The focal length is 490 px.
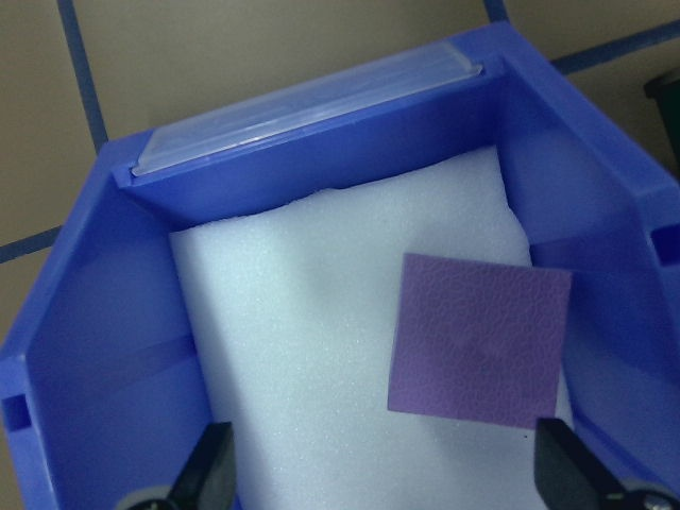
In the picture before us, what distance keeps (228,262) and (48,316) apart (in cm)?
10.0

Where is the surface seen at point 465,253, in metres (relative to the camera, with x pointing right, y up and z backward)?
(0.059, 0.001, -0.240)

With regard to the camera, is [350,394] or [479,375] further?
[350,394]

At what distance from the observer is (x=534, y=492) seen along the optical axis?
0.236 meters

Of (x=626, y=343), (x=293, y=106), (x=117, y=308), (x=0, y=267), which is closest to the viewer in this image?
(x=626, y=343)

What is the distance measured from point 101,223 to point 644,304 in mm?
200

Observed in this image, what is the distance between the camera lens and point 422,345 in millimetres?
183

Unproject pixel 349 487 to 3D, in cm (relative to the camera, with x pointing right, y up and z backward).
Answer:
(0.2, -11.6, -24.6)

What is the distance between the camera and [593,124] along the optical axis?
0.154 metres

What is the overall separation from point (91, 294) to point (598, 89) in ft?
0.872

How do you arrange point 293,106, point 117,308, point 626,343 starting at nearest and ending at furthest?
1. point 626,343
2. point 117,308
3. point 293,106

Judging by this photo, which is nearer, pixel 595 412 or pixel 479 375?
pixel 479 375

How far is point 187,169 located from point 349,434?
0.491ft

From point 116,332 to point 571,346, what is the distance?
19.2 centimetres

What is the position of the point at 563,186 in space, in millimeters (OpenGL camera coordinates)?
(78, 25, -175)

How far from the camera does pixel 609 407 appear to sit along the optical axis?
190mm

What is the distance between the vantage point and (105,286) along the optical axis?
0.198m

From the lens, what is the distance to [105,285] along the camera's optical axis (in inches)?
7.78

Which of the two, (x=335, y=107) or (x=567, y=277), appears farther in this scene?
(x=335, y=107)

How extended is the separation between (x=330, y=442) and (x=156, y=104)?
8.53 inches

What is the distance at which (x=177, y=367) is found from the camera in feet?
0.771

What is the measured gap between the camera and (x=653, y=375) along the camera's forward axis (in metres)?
0.148

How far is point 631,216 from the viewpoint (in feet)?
0.441
